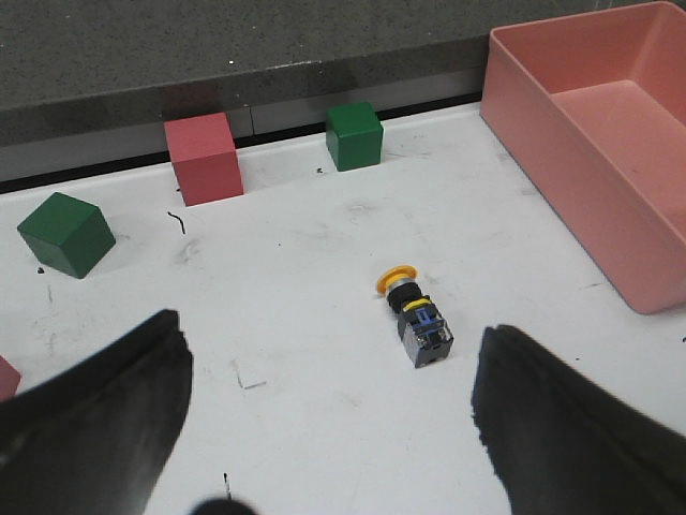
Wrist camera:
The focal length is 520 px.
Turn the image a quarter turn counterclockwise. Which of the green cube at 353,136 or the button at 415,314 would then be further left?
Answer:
the green cube
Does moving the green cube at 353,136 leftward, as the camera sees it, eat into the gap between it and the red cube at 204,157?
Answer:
yes
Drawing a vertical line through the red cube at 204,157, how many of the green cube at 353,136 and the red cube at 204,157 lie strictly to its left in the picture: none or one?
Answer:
none
